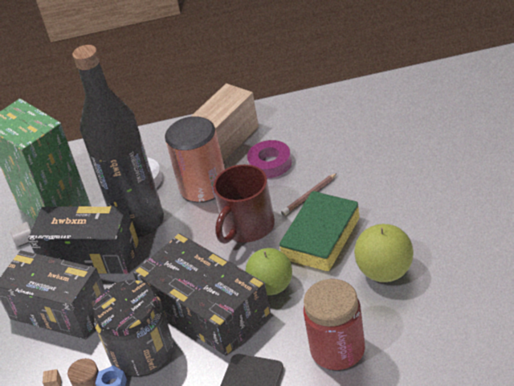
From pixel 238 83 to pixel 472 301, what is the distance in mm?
1679

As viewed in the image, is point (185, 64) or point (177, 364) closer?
point (177, 364)

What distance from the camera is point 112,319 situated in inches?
45.76

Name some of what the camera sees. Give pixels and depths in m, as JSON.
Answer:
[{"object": "block", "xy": [51, 378], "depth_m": 1.210}, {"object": "plug", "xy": [21, 233], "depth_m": 1.409}]

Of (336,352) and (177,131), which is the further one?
(177,131)

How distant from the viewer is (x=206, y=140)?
4.471ft

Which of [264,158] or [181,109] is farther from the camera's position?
[181,109]

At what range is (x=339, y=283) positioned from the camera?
1146mm

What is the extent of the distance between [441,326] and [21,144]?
1.999 feet

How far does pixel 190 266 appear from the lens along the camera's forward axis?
1.256m

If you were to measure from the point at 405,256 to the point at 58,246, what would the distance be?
473mm

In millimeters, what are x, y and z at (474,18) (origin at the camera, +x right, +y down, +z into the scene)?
(646, -520, 2870)

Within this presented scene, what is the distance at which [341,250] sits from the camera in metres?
1.320

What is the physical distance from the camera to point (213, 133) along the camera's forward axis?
1373 millimetres

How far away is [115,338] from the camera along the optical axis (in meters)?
1.164

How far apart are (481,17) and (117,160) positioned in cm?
185.1

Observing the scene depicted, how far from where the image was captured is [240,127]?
1499 mm

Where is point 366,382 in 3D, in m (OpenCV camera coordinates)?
(0.132, 0.227, 1.158)
